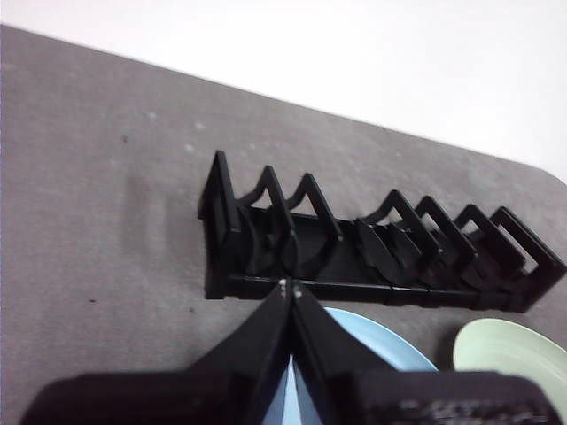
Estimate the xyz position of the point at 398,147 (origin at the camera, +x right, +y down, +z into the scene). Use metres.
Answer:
(0.215, -0.131, 0.803)

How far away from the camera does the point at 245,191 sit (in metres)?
0.486

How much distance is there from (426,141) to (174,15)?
572 mm

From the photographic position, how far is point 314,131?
2.338 ft

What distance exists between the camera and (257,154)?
57.2 cm

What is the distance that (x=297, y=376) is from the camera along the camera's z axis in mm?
110

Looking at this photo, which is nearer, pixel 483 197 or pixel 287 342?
pixel 287 342

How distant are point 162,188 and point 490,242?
1.295ft

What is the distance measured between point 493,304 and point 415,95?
20.39 inches

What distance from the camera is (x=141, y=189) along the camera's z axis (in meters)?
0.417

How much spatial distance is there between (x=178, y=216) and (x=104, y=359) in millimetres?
166

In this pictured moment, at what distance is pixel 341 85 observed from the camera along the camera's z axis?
2.616 ft

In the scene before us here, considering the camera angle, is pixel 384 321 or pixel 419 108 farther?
pixel 419 108

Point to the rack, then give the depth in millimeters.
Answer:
(372, 252), 448 millimeters

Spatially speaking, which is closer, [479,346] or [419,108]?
[479,346]

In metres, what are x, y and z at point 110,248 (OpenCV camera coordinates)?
(-0.153, 0.030, 0.343)

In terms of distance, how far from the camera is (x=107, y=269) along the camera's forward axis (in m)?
0.326

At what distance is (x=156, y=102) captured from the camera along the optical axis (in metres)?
0.579

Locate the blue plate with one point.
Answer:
(372,340)
